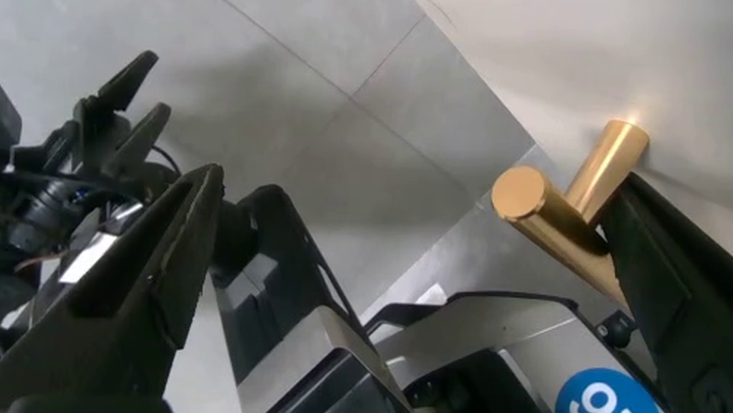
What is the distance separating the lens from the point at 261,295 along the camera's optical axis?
1.662 ft

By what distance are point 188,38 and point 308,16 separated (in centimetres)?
14.6

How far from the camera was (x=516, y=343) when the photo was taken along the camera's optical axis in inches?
21.90

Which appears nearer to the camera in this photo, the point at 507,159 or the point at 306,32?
the point at 306,32

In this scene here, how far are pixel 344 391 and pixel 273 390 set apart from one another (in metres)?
0.069

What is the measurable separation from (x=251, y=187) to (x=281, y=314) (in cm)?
27.3

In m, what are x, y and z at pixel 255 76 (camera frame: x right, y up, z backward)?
(-0.144, 0.168, -0.604)

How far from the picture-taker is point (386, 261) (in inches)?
36.51

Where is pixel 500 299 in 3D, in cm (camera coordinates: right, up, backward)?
(16.6, -11.6, -59.2)

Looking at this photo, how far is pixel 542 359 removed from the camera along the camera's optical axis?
1.739 ft

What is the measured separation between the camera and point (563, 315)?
528 mm

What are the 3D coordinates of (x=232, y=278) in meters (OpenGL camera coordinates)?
(-0.149, -0.079, -0.525)

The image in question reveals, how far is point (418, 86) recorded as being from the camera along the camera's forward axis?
697 millimetres

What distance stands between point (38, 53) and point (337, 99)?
0.353 m

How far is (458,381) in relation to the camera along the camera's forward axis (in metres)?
0.595

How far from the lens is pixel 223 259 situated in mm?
519

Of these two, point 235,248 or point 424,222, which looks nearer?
point 235,248

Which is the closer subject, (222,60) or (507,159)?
(222,60)

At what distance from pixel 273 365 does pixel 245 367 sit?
0.128 feet

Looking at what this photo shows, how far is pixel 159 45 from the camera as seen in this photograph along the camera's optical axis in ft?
1.768

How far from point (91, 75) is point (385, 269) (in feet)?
1.991
